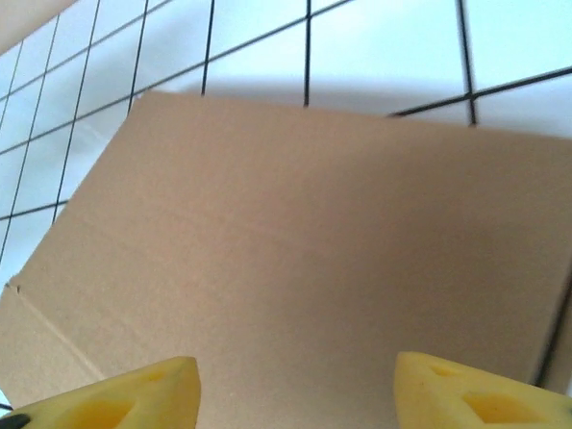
1. tool tip to the cardboard at 284,245, distance please
Report lengths in centimeters. Number only.
8.2
